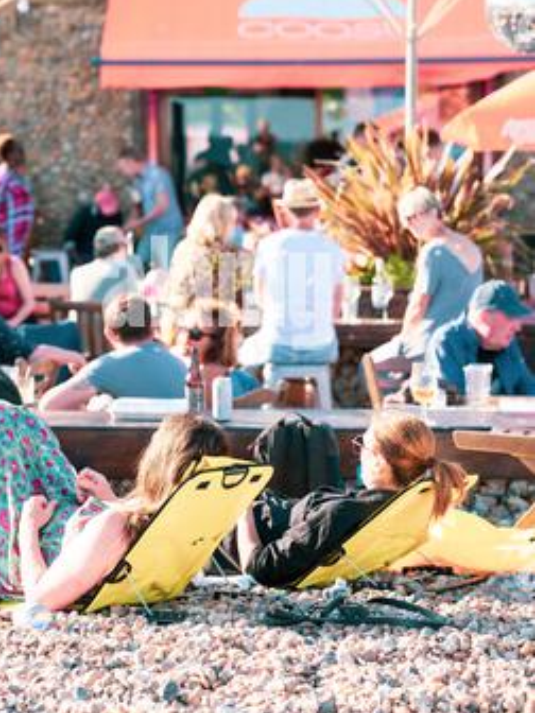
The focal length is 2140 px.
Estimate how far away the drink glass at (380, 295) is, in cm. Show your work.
Edges: (385, 280), (377, 313)
Real size ≈ 19.2 cm
Apparent size = √((385 − 377)² + (313 − 280)²) = 34 px
Distance from the camera = focal length × real size / apparent size = 2140 × 19.2 / 34 = 1208.5 cm
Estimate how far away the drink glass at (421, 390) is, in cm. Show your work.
Edges: (420, 362), (430, 425)
Real size ≈ 26.4 cm
Apparent size = √((430 − 420)² + (425 − 362)²) = 64 px
Distance from the camera = focal length × real size / apparent size = 2140 × 26.4 / 64 = 882.8 cm
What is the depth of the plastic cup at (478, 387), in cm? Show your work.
Edges: (478, 363), (478, 406)
Real size ≈ 17.4 cm
Apparent size = 406 − 363 = 43 px
Distance from the camera = focal length × real size / apparent size = 2140 × 17.4 / 43 = 866.0 cm
